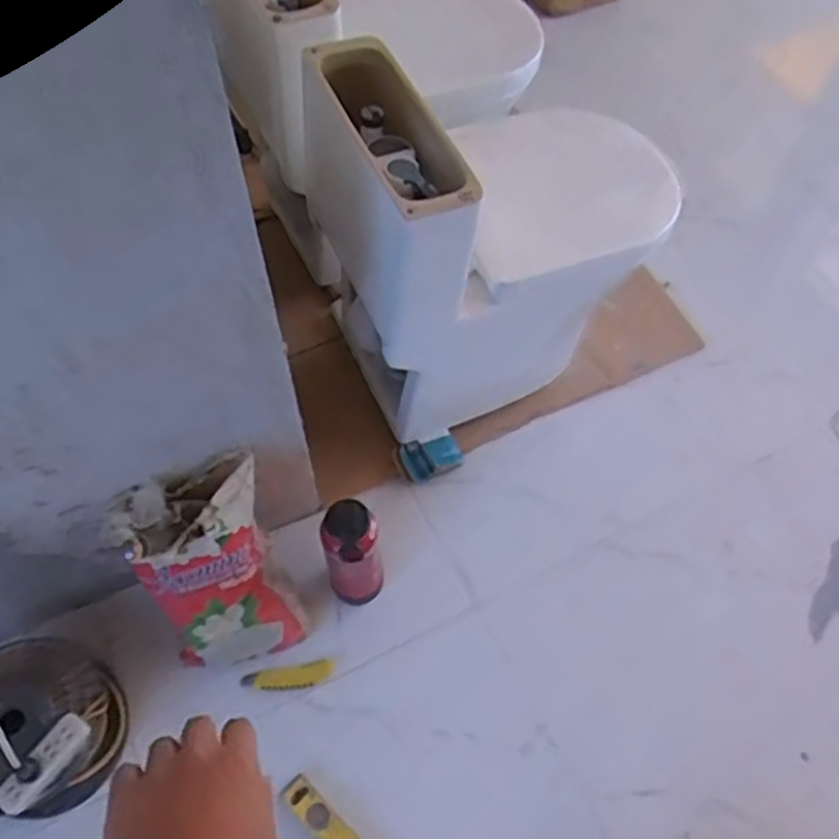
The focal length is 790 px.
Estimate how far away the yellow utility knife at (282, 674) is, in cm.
130.7
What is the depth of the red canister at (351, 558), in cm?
127.7
